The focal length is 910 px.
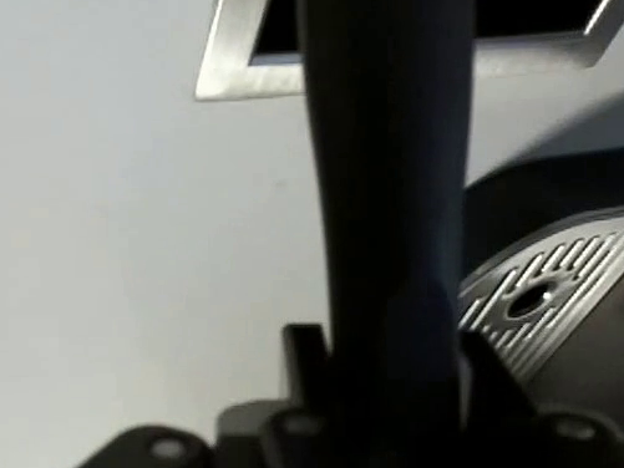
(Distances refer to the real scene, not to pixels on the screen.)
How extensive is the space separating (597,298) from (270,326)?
18.9cm

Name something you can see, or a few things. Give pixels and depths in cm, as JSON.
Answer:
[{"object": "black spoon", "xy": [387, 113], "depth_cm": 13.4}]

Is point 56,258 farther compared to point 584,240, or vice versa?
point 584,240

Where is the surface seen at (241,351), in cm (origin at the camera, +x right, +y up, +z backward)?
(-3.6, -5.9, -45.2)

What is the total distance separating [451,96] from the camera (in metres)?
0.138

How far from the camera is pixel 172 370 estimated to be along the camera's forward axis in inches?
17.08

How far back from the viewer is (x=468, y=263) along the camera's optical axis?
0.409 m

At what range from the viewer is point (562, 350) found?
554mm

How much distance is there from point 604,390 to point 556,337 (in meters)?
0.039

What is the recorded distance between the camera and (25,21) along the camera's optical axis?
255mm

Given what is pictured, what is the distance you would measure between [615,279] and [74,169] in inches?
12.59

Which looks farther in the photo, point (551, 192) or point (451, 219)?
point (551, 192)

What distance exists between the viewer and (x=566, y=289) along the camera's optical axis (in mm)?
487

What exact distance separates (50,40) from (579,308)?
0.352 metres

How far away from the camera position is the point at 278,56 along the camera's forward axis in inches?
12.40

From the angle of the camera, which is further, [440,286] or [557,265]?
[557,265]

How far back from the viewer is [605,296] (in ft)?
1.711

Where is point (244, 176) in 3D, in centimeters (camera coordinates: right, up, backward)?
(-2.6, 2.2, -35.2)
